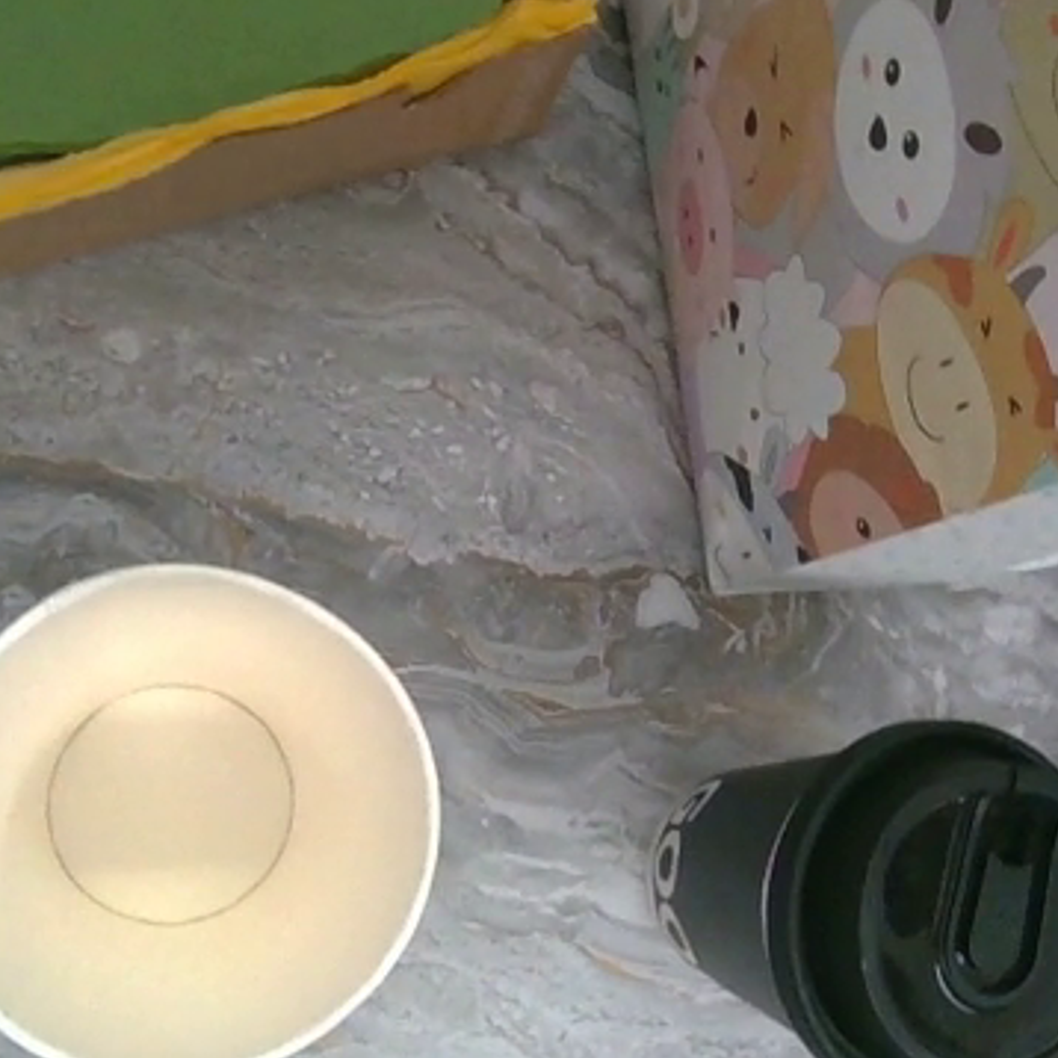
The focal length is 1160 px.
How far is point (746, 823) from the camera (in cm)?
28.4
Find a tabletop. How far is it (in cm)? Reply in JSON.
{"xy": [444, 515], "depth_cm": 35.1}
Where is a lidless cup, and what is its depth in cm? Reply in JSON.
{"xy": [172, 820], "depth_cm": 29.7}
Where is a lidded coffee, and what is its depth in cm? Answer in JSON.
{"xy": [911, 917], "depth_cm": 24.5}
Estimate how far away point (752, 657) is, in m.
0.377
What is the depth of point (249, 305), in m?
0.340
